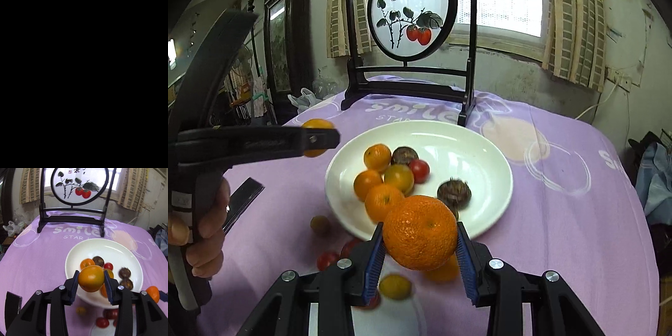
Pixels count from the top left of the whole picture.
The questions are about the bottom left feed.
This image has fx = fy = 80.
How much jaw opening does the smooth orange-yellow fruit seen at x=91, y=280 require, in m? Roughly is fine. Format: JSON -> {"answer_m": 0.04}
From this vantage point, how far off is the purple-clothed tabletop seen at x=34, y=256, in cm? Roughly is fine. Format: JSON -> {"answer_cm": 24}
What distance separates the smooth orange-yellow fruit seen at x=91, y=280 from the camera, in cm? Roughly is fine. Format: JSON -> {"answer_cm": 10}
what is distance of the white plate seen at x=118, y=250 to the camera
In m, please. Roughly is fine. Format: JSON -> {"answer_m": 0.31}
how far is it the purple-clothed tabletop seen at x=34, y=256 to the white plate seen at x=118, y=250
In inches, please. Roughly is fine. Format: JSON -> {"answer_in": 13}
